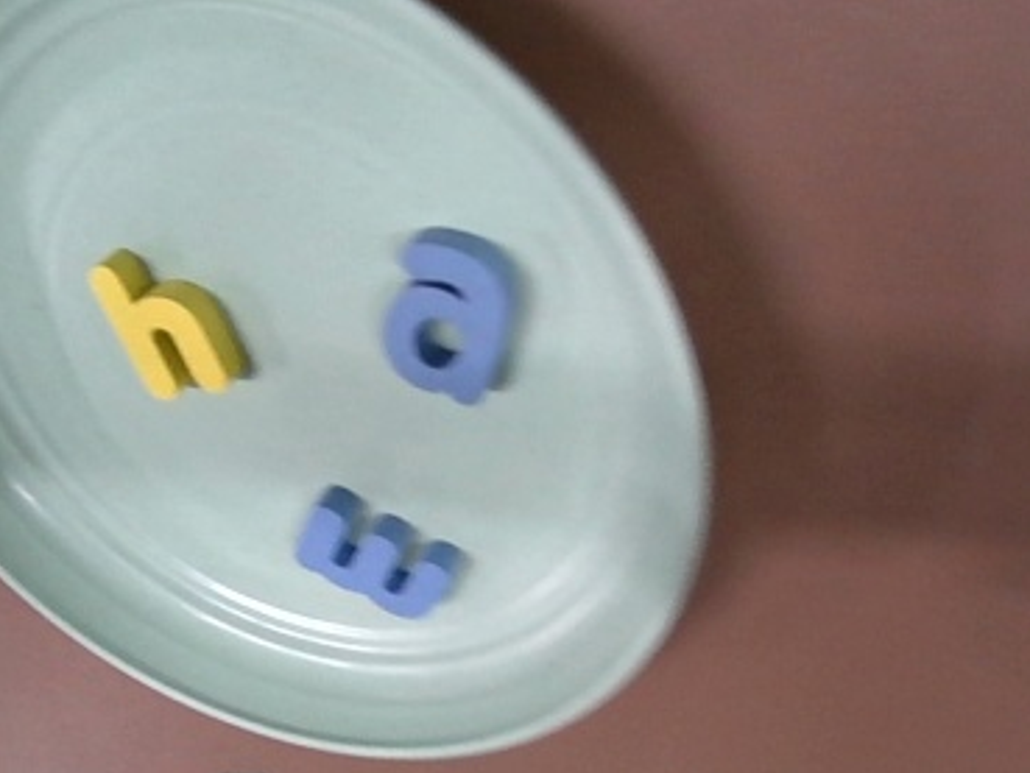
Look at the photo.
Prompt: Is the small blue foam letter at (x=448, y=333) small enough across to fit a 0.04m opening?
Response: Yes

Prompt: What's the overall length of the small blue foam letter at (x=448, y=333)?
Response: Roughly 0.033m

Prompt: From where this photo was taken, how far away is the small blue foam letter at (x=448, y=333)?
Response: Roughly 0.220m

